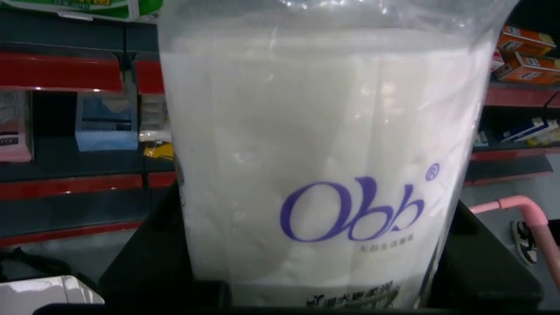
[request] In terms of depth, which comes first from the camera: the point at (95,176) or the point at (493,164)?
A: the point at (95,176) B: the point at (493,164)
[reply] A
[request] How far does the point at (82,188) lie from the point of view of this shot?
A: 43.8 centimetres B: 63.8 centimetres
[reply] B
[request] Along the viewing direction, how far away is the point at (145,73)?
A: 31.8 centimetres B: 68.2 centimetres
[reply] A
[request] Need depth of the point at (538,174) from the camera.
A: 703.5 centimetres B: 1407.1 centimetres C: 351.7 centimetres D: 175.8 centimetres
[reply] D
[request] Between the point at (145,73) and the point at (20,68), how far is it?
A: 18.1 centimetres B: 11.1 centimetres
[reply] B
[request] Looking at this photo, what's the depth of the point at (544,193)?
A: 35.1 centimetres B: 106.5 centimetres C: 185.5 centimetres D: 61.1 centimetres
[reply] C
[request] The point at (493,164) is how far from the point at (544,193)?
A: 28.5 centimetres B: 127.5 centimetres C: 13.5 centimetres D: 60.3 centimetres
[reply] D
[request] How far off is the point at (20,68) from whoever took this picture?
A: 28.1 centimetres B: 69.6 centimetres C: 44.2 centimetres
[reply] A
